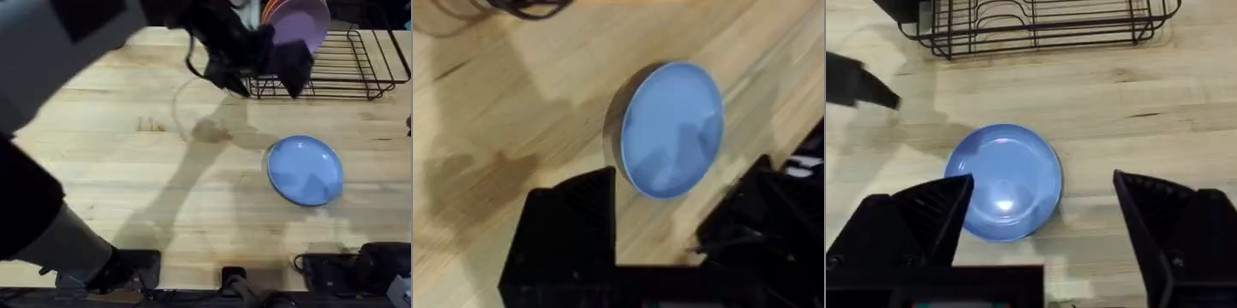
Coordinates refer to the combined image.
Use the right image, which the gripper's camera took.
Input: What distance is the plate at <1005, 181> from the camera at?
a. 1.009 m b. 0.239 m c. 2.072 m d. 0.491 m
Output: d
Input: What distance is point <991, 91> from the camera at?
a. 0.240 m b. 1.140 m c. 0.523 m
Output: c
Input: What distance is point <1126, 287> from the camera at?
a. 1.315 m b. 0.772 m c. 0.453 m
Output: c
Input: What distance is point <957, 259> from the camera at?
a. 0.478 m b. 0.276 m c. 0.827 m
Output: a
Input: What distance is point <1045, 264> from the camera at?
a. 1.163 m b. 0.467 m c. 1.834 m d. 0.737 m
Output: b
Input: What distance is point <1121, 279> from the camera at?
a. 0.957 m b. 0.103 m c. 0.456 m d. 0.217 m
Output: c
